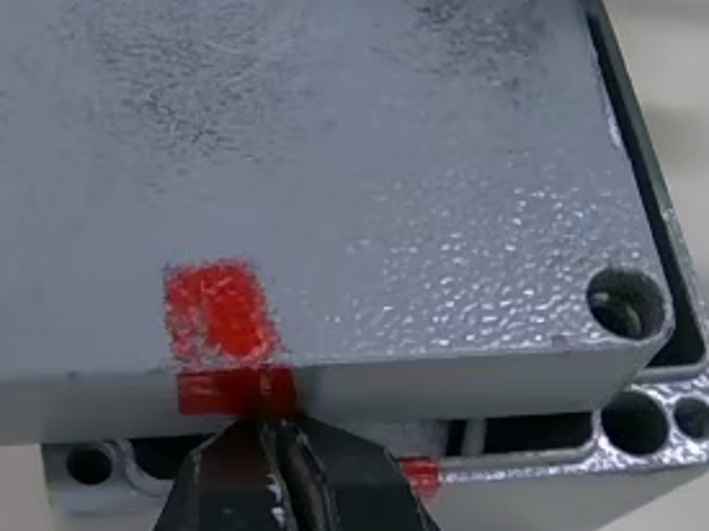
the depth at the lid at (228,117) in inches? A rough figure will do. Leave out the unit.
4
Which is at a greater distance from the camera, point (215,491) or point (431,163)?
point (431,163)
What's the distance from my viewpoint to point (145,106) in inches? A rough figure will do. Leave out the unit.
4
Looking at this photo, is point (627,483) or point (55,413) farther from where the picture was taken?
point (627,483)
If I'm looking through this camera, how far away is point (186,168) in inches? A rough figure will do. Leave out the unit.
4
Depth estimate for point (14,246), please. [inches] A rough figure will do. Leave out the unit.
4
